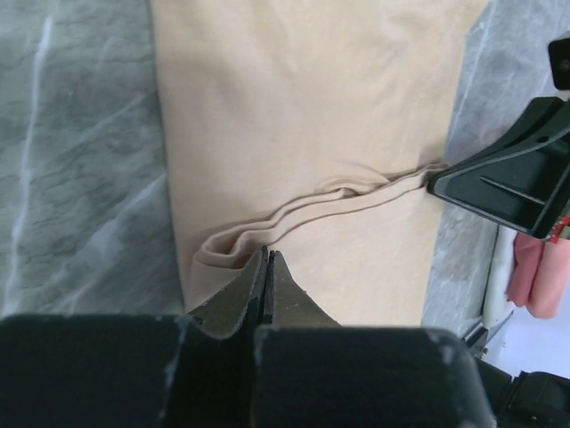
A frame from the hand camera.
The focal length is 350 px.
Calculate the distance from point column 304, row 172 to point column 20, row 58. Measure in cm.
About 12 cm

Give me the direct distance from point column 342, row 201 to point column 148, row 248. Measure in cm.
About 11 cm

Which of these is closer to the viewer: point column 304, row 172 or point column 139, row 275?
Point column 139, row 275

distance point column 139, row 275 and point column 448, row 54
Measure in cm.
About 24 cm

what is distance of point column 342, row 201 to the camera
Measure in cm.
About 20 cm

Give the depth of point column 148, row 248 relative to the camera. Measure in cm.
About 14 cm

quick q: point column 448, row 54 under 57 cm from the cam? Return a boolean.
True

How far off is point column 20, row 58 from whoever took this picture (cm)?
About 10 cm

